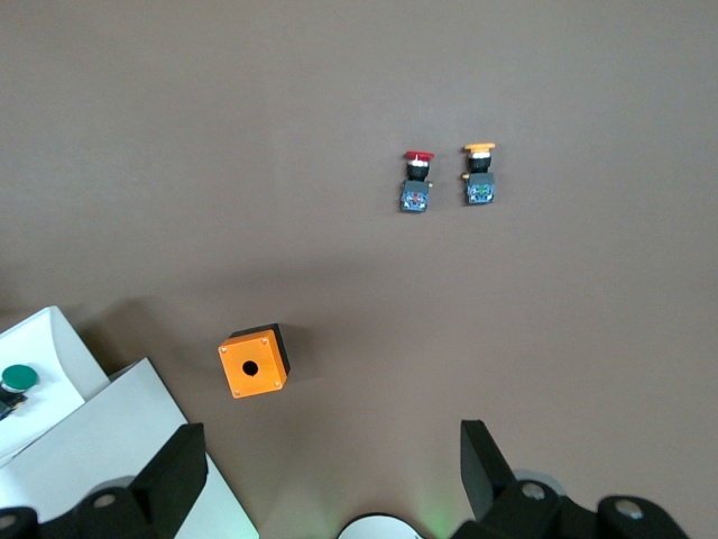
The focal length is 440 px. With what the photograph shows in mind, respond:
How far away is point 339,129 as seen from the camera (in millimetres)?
582

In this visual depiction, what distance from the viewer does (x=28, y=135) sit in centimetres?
59.9

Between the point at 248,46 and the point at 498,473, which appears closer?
the point at 498,473

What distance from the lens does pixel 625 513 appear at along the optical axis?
93mm

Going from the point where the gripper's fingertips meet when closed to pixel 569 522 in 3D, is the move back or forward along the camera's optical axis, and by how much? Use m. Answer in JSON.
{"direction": "back", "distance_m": 0.065}

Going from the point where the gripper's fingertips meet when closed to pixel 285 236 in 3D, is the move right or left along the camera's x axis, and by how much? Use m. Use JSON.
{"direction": "left", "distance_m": 0.097}

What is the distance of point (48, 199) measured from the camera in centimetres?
61.6

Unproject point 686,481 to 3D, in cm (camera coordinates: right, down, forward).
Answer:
(50.3, 32.5, 66.8)

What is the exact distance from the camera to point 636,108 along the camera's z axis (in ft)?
1.85

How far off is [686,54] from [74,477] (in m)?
0.87

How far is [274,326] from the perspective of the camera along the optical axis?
2.079 feet

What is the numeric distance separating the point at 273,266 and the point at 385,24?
0.35 meters

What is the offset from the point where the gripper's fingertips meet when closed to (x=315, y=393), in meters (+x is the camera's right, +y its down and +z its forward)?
(-0.059, 0.126, 0.496)

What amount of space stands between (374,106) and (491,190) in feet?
0.63

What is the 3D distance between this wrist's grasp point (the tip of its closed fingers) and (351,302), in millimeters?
466

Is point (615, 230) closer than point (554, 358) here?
Yes

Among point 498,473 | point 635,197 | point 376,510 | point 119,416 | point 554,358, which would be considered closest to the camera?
point 498,473

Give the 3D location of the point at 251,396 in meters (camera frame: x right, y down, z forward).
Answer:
(-0.168, 0.192, 0.664)

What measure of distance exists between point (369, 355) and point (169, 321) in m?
0.30

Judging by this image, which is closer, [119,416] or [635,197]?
[119,416]

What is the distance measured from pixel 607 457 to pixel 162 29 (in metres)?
0.89

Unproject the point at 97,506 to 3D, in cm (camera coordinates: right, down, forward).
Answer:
(-6.2, 5.6, 10.2)

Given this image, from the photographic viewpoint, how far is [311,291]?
629mm

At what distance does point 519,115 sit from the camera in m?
0.57

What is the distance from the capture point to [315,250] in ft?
2.02

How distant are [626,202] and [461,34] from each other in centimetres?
31.6

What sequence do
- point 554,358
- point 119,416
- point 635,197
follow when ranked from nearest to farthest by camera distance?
point 119,416
point 635,197
point 554,358
